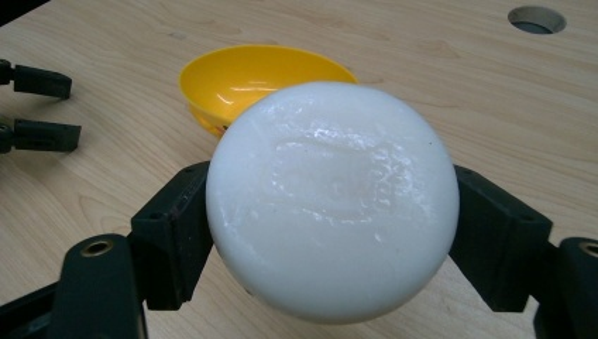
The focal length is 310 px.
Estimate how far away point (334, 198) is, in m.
0.071
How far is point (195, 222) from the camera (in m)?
0.077
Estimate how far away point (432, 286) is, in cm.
17.3
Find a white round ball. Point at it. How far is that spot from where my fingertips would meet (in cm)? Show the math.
Where the fingertips would meet: pixel (322, 187), depth ~ 11.2 cm
White round ball: pixel (332, 202), depth ~ 7.1 cm
Forward = object depth - fingertip depth = 7.1 - 11.2 = -4.1 cm
Right of the fingertips ~ -0.1 cm
Down from the fingertips ~ 0.1 cm
Total distance = sqrt(forward**2 + right**2 + down**2) = sqrt((-4.1)**2 + (-0.1)**2 + 0.1**2) = 4.1 cm
